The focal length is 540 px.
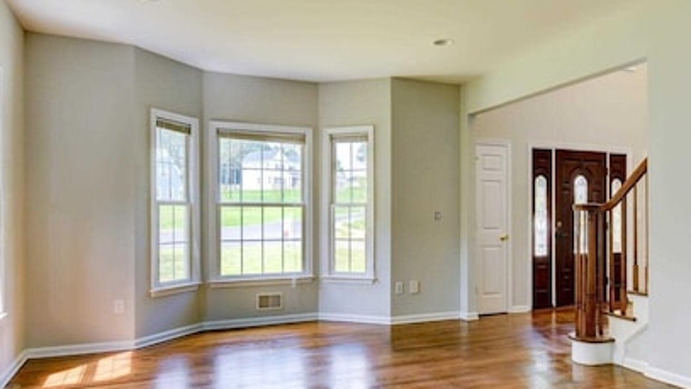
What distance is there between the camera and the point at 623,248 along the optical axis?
4076 mm

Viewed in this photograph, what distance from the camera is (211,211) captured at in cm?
560

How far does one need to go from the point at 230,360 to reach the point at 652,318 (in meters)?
3.21

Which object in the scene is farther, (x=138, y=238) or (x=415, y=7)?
(x=138, y=238)

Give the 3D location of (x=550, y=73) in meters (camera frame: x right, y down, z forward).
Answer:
(1.78, -1.04, 4.57)

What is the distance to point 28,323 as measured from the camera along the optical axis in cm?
454

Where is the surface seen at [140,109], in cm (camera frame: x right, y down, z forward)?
(-179, -74, 495)

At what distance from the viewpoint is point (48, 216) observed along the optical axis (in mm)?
4612

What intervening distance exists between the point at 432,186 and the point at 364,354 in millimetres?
2179

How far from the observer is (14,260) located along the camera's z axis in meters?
4.23

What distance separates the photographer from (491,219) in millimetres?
6288

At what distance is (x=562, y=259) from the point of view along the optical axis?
663 cm

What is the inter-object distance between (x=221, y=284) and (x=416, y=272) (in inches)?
80.9

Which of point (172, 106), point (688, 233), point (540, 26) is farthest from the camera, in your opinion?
point (172, 106)

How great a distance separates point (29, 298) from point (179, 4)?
264 cm

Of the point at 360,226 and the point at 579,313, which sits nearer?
the point at 579,313

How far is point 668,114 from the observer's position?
356cm

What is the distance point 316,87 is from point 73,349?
3460mm

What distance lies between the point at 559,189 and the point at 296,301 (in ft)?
11.6

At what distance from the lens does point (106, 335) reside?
187 inches

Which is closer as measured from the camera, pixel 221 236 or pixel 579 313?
pixel 579 313

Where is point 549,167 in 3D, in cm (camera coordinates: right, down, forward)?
(256, -34, 660)

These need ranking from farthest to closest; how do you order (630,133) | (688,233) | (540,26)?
1. (630,133)
2. (540,26)
3. (688,233)
